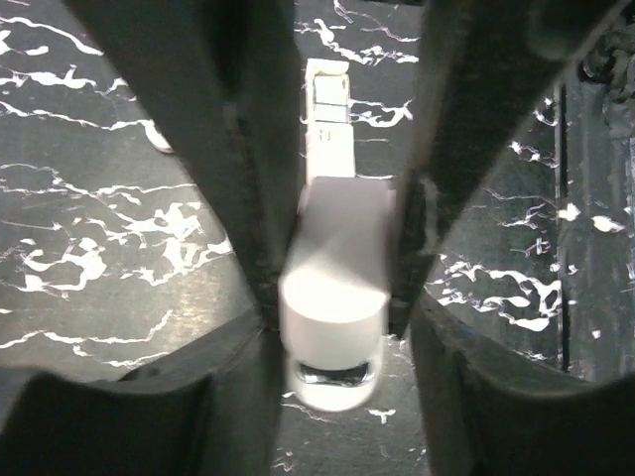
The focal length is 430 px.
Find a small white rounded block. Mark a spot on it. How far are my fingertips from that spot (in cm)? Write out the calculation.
Where the fingertips would meet: at (349, 293), depth ~ 14.9 cm
Small white rounded block: at (333, 282), depth ~ 8.8 cm
Ahead = object depth - fingertip depth = 8.8 - 14.9 = -6.1 cm
Right of the fingertips ~ -0.2 cm
Down from the fingertips ~ -0.9 cm
Distance = sqrt(ahead**2 + right**2 + down**2) = sqrt((-6.1)**2 + (-0.2)**2 + (-0.9)**2) = 6.2 cm
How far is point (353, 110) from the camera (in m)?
0.31
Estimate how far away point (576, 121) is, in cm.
36.6
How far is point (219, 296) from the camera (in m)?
0.26
